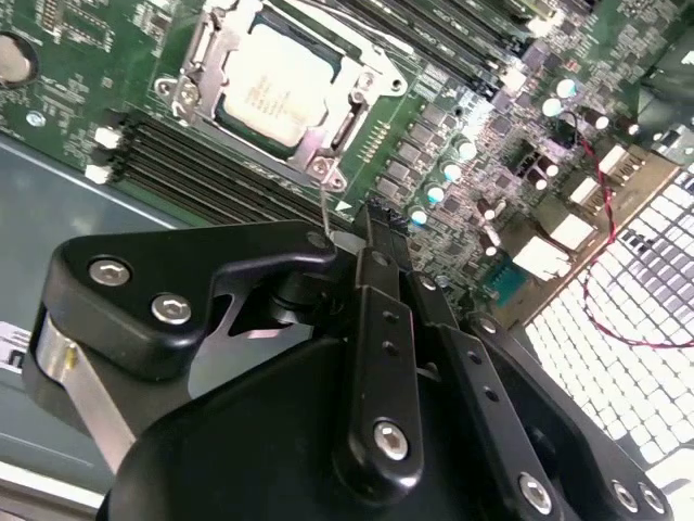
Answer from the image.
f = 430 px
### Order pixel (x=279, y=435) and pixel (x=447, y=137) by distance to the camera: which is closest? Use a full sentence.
Of pixel (x=279, y=435) and pixel (x=447, y=137), the one in front from the camera's view is pixel (x=279, y=435).

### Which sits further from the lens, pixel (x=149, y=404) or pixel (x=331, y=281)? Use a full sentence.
Seen from the camera, of pixel (x=331, y=281) and pixel (x=149, y=404) the further one is pixel (x=331, y=281).

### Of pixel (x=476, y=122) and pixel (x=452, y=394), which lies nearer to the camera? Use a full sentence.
Weighing pixel (x=476, y=122) against pixel (x=452, y=394) for camera distance, the nearer is pixel (x=452, y=394).

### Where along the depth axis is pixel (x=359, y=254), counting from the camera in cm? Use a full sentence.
Looking through the camera, pixel (x=359, y=254) is about 12.0 centimeters away.

